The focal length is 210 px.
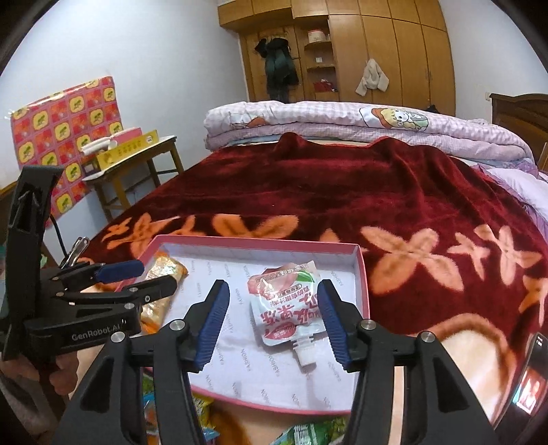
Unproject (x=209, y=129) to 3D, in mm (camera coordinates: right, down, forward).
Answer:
(-339, -523, 974)

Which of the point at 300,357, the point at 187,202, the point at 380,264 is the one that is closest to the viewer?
the point at 300,357

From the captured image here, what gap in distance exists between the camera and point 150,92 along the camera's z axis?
1.288 meters

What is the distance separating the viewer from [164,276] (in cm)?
15.8

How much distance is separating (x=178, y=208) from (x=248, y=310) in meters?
0.300

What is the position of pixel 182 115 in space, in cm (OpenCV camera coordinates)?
(-92.3, -113.8, 172.7)

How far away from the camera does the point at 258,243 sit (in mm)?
252

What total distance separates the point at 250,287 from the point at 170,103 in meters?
2.066

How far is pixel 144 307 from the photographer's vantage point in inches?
7.83

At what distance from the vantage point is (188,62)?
5.222ft

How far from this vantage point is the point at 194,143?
1.976 meters

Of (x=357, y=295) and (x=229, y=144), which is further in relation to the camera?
(x=229, y=144)

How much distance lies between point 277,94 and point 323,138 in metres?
2.436

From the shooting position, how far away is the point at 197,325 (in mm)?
77

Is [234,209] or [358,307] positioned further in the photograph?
[234,209]

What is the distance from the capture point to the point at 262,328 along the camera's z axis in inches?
6.73

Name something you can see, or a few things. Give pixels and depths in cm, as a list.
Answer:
- bed [343,192]: 41.5 cm
- red spouted pouch [288,305]: 17.7 cm

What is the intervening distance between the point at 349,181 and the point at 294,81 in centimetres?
290.5
